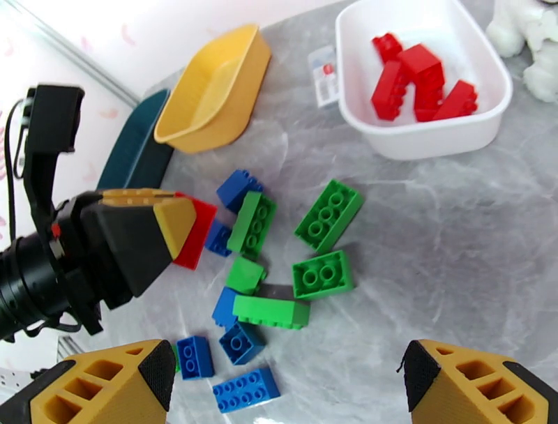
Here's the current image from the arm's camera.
### How wide is the long green brick at pixel (340, 202), for grasping purposes? Use metres.
0.036

### Between the yellow tray and the blue brick at pixel (254, 388), which is at greater depth?
yellow tray

### The square green brick at pixel (320, 277) is how far from the camera? Use metres.
0.244

### Camera distance of the long green brick at pixel (340, 202)? Use metres.
0.260

### Please estimate the real-world length of the long green brick at pixel (340, 202), taking its longest visible dimension. Use metres.
0.064

